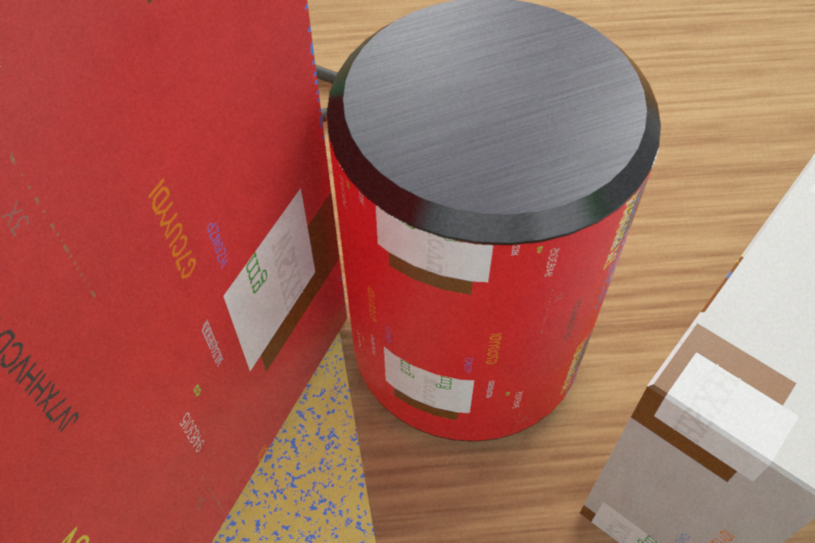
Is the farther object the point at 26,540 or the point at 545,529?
the point at 545,529

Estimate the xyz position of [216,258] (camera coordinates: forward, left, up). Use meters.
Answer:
(0.174, 0.040, 0.003)

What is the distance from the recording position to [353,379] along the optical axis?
0.264 m

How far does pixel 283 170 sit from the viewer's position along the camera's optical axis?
0.619 feet

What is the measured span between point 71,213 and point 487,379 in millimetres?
119

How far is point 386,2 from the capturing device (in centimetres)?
36.8

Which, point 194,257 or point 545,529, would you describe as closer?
point 194,257

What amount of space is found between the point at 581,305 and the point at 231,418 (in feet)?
0.307

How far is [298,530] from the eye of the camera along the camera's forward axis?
0.777 feet

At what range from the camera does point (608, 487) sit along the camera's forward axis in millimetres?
215

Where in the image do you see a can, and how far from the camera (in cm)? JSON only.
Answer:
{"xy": [484, 206], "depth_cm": 16.4}

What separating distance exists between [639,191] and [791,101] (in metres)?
0.197

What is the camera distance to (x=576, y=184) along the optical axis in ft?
0.547

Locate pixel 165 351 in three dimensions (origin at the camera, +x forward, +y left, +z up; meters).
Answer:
(0.169, 0.049, -0.016)

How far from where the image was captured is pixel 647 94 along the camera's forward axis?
182mm

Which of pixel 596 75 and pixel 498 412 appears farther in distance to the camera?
pixel 498 412

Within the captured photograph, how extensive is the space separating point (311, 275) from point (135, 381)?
76mm

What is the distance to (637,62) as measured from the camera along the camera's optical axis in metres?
0.346
